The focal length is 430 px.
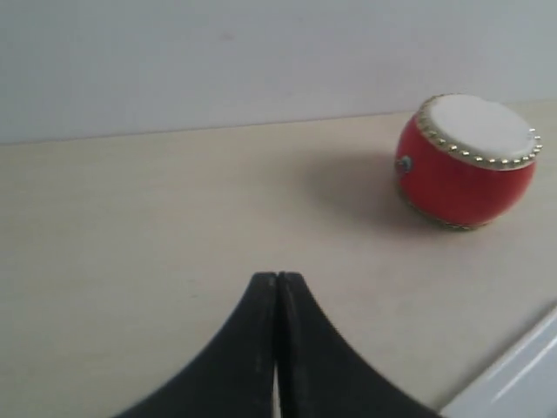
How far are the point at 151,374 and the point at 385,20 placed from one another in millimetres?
458

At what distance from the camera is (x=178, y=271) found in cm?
42.1

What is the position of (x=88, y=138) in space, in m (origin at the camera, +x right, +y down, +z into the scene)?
(-0.237, -0.065, 0.542)

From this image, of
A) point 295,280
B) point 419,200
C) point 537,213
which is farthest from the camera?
point 537,213

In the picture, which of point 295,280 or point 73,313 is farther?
point 73,313

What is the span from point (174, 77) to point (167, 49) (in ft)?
0.117

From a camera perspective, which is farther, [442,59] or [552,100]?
[552,100]

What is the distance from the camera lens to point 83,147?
0.542 meters

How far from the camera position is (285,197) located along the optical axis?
509 millimetres

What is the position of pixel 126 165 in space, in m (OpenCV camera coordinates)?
(-0.184, -0.030, 0.526)

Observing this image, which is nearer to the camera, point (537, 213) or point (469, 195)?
point (469, 195)

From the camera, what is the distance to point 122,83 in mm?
499

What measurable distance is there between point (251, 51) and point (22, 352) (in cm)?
38.0

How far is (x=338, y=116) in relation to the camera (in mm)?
613

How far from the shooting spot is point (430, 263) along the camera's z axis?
1.490ft

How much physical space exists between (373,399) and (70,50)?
49.2 centimetres

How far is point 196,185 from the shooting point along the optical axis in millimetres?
511

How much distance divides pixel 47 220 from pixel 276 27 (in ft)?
1.076

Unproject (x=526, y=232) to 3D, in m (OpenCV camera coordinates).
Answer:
(0.288, 0.050, 0.498)

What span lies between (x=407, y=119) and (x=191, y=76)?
12.97 inches

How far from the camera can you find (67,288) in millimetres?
399

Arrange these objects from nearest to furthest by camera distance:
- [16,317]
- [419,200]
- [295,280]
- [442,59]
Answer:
[295,280] < [16,317] < [419,200] < [442,59]

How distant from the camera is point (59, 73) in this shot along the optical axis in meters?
0.473
